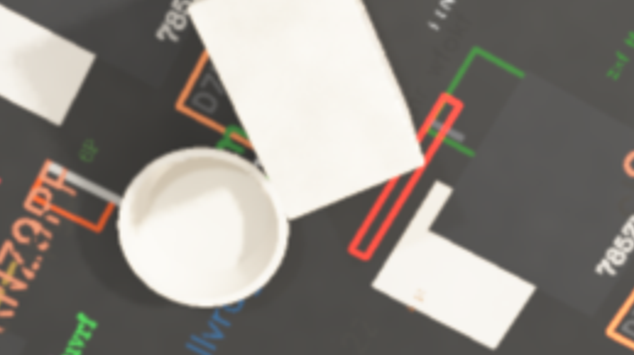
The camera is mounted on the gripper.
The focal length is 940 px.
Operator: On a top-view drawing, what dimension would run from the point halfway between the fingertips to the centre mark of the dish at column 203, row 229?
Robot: About 11.0 centimeters.
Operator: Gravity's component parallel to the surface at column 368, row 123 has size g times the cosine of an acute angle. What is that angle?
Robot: About 90 degrees.
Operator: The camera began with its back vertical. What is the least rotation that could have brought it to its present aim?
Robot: About 70 degrees.
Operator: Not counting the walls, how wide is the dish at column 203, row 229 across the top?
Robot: About 6.4 centimeters.
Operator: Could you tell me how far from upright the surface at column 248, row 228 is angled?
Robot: About 90 degrees.
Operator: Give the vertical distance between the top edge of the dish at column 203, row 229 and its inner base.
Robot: About 1.6 centimeters.
